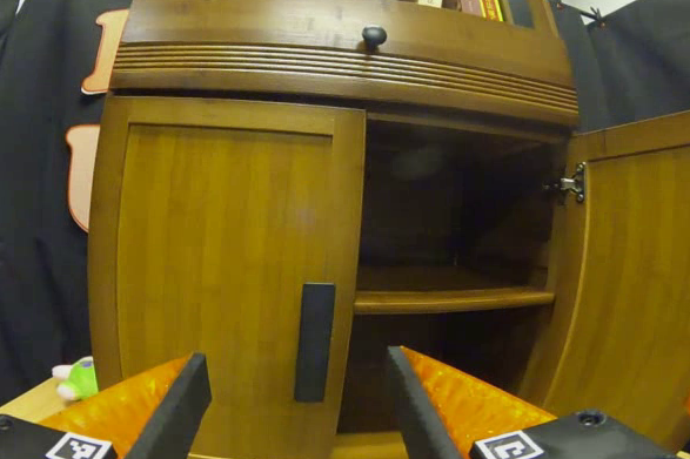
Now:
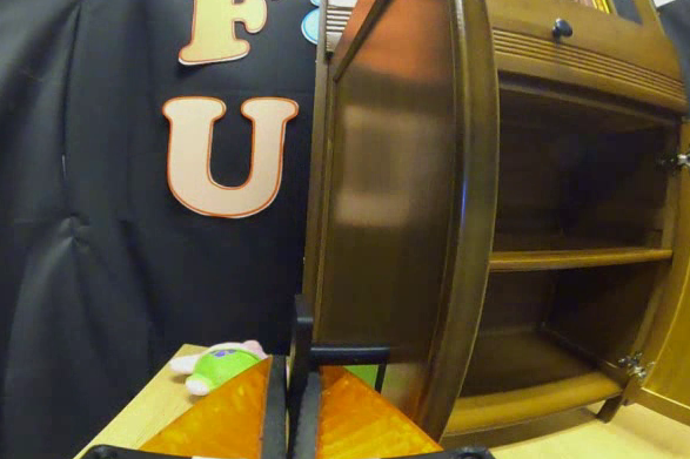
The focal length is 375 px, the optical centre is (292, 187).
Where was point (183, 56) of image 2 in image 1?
[86, 86]
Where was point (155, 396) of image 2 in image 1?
[40, 394]
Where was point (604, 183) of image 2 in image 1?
[494, 208]
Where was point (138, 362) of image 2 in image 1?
[48, 372]
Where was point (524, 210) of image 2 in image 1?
[416, 240]
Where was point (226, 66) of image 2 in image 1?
hidden
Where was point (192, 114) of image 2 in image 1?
[91, 140]
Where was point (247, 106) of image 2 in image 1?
hidden
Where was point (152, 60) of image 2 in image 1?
[62, 88]
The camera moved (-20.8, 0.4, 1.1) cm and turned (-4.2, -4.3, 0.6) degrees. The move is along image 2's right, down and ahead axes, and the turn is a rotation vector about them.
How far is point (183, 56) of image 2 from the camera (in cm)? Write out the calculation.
Match in image 1: (86, 86)
Lens distortion: too large to triangulate
Estimated depth: about 86.7 cm
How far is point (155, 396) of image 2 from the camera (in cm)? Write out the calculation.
Match in image 1: (40, 394)
Lens distortion: too large to triangulate
Estimated depth: about 57.9 cm
